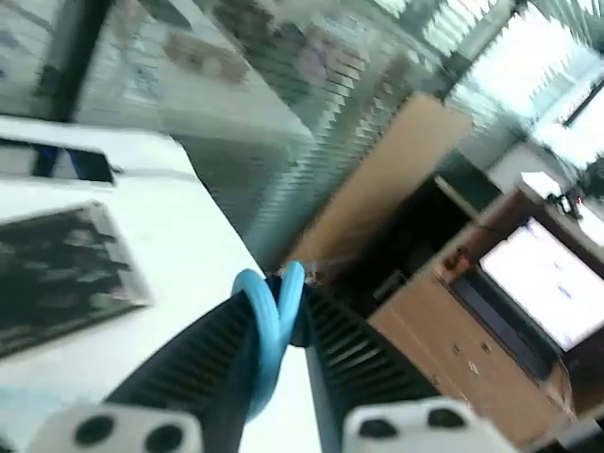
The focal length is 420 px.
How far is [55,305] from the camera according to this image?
0.432m

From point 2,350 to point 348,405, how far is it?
1.338ft

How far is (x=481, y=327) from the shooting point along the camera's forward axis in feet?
4.348

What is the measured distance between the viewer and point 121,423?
0.072 metres

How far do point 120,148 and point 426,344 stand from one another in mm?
1155

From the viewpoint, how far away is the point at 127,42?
690 millimetres

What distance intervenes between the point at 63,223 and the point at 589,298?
4.877 ft

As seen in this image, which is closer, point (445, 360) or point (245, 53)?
point (245, 53)

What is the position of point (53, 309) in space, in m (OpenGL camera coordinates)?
(-0.258, -0.083, -0.428)

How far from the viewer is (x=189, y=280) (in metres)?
0.552

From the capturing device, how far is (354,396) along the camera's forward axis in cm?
8.6

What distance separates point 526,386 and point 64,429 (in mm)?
1452

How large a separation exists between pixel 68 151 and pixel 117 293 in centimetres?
25.7

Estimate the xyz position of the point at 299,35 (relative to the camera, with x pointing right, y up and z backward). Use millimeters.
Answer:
(-23, 402, -896)

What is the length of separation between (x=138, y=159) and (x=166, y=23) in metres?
0.235

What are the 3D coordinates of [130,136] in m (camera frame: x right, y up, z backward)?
(-0.301, 0.151, -0.713)

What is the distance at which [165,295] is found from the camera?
51.4 cm

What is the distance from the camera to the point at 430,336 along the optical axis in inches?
56.27

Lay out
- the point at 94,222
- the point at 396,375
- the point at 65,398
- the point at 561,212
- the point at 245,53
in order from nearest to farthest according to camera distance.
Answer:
the point at 396,375, the point at 65,398, the point at 94,222, the point at 245,53, the point at 561,212

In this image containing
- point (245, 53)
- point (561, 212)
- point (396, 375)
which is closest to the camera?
point (396, 375)

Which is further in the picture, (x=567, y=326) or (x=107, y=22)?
(x=567, y=326)

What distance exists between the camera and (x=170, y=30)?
2.361 feet

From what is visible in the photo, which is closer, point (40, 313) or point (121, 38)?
point (40, 313)
